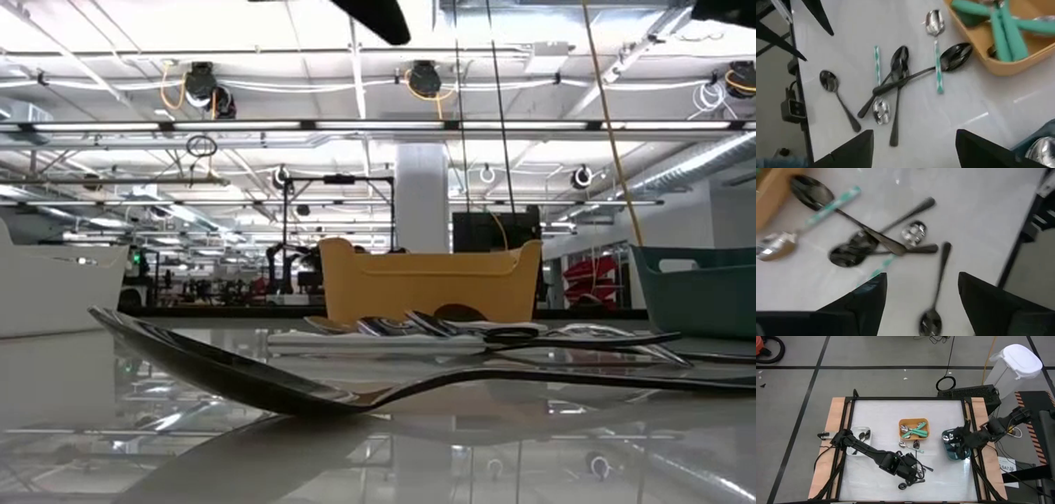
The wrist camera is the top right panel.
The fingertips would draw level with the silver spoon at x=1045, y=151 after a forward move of 10.8cm.
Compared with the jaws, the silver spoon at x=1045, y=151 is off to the right.
